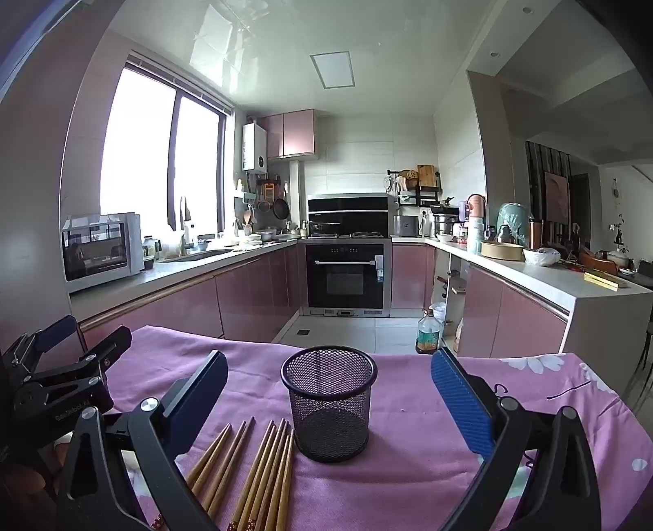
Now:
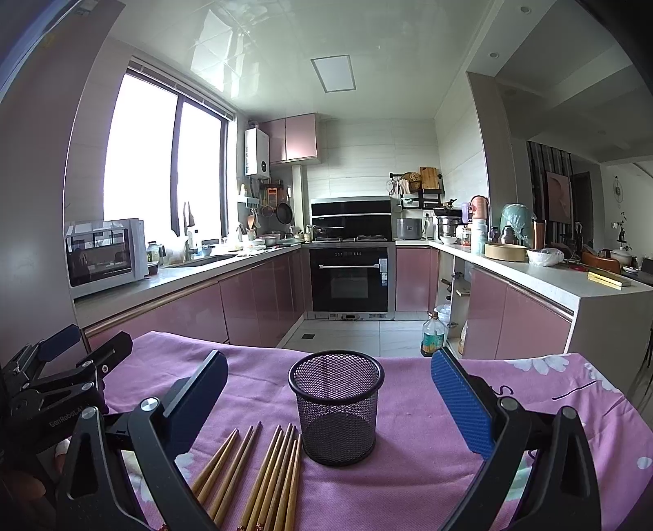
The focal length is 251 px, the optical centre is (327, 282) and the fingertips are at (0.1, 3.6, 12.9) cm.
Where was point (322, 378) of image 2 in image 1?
[315, 374]
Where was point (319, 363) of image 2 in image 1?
[312, 359]
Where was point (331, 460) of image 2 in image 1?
[324, 456]
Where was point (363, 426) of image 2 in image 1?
[356, 422]
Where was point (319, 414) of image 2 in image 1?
[311, 409]
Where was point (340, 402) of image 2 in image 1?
[332, 398]
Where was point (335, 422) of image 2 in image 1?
[328, 417]
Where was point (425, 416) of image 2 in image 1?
[419, 413]
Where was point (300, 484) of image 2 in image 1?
[293, 481]
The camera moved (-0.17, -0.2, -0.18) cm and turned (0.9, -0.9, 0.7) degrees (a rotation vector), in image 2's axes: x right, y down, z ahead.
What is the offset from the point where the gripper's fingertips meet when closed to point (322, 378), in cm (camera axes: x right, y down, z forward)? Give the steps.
Match in image 1: (315, 374)
Lens distortion: small
With the camera's turn undone = (315, 374) rotated by (-0.9, 0.9, -0.7) degrees = (320, 379)
Disparity in x = 320 − 322 = -2 px, too small to triangulate
Estimated depth ≈ 24.4 cm
Right of the camera ≈ -0.5 cm
Down from the camera ≈ 9.9 cm
From the fingertips = (right, down, depth) − fingertips = (-0.5, 9.9, 24.4) − (0.1, 3.6, 12.9) = (-0.6, 6.3, 11.5) cm
Would closing now pinch that exact spot? no
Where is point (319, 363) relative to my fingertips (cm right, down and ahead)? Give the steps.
Match in image 1: (312, 359)
Lens distortion: small
With the camera's turn undone = (312, 359) rotated by (-0.9, 0.9, -0.7) degrees = (317, 363)
Disparity in x = 317 − 319 = -2 px, too small to triangulate
Estimated depth ≈ 24.9 cm
Right of the camera ≈ -0.8 cm
Down from the camera ≈ 8.4 cm
From the fingertips = (right, down, depth) − fingertips = (-0.8, 8.4, 24.9) − (0.1, 3.6, 12.9) = (-0.9, 4.8, 12.0) cm
Would closing now pinch that exact spot? no
